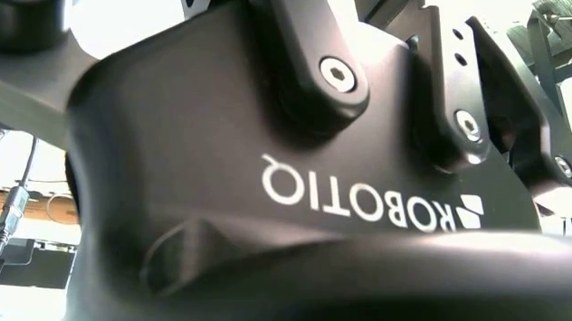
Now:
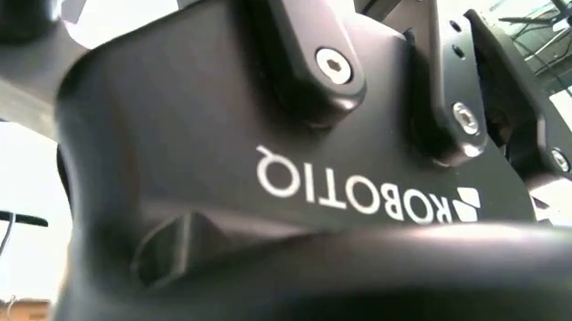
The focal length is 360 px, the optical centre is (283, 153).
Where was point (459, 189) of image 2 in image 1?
moved
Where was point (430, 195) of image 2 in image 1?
moved
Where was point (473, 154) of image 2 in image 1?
moved
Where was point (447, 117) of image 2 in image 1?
moved
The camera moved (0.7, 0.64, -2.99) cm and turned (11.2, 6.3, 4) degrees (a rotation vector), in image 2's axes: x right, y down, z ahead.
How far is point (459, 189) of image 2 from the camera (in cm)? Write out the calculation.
Same point in image 1: it moved, so can't triangulate
Estimated depth ≈ 9.0 cm
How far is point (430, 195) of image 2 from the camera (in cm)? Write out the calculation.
Same point in image 1: it moved, so can't triangulate
Estimated depth ≈ 8.4 cm
